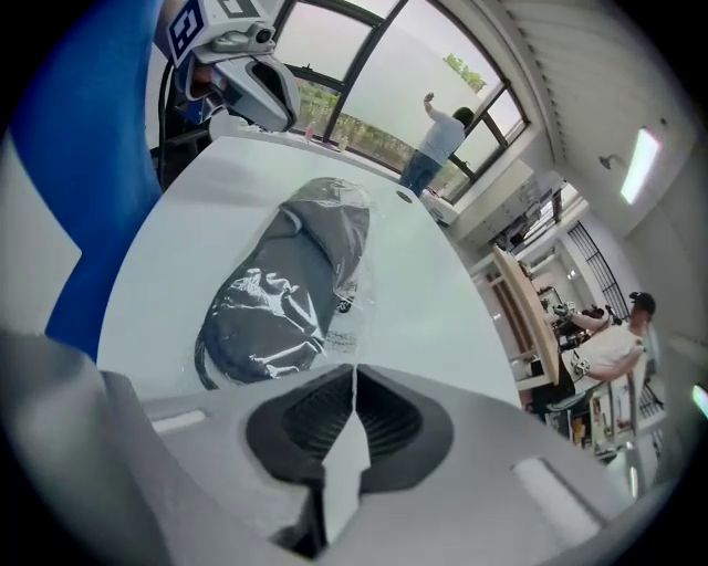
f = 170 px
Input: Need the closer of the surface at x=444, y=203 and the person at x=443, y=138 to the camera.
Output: person at x=443, y=138
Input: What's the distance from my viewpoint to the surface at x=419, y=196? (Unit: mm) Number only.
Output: 2114
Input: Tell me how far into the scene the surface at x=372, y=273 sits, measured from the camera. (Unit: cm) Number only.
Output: 22.1
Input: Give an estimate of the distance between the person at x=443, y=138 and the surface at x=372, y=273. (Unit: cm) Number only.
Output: 220.2
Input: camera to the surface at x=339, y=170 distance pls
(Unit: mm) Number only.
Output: 361
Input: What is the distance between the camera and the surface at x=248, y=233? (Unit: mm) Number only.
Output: 167
